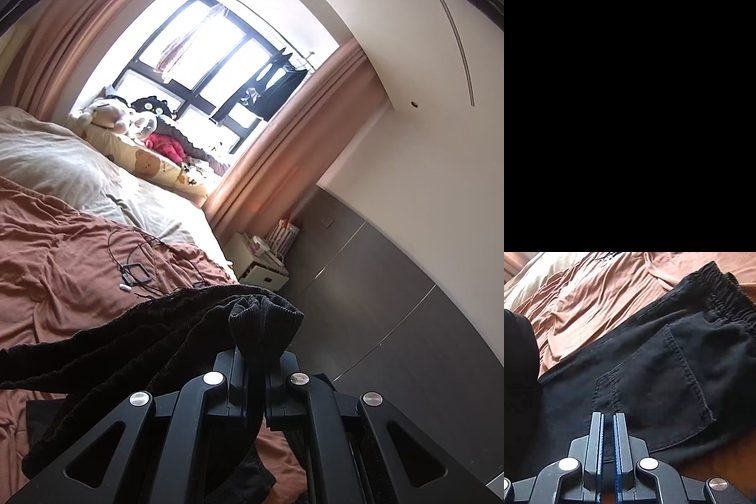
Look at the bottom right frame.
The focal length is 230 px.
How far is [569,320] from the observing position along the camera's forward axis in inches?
21.84

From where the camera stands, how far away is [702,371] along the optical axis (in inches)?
8.47

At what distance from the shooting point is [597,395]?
30.5 cm

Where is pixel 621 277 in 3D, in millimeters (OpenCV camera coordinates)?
(-18, -238, 518)

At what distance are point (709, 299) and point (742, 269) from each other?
0.110 metres

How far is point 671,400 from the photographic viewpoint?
229 millimetres

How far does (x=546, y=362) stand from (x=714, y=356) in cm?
37.7

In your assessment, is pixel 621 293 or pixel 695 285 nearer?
pixel 695 285

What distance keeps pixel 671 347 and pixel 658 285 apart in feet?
0.699

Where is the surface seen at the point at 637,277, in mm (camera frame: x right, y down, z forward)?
(21, -219, 479)

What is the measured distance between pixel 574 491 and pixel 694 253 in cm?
46.7

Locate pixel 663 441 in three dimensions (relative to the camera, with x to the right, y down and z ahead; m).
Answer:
(0.033, 0.060, 0.214)

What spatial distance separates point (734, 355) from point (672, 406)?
0.076m

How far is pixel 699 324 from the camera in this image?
0.242 metres

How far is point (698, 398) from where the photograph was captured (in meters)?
0.205

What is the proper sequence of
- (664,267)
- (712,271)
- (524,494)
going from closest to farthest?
(524,494) < (712,271) < (664,267)

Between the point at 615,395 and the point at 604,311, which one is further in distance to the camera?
the point at 604,311

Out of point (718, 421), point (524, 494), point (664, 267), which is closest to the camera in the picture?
point (524, 494)

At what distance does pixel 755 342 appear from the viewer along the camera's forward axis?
7.59 inches

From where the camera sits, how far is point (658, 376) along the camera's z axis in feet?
0.821

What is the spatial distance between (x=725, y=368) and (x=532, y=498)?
7.16 inches

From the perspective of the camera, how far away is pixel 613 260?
55.8cm

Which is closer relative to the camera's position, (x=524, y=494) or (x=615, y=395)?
(x=524, y=494)
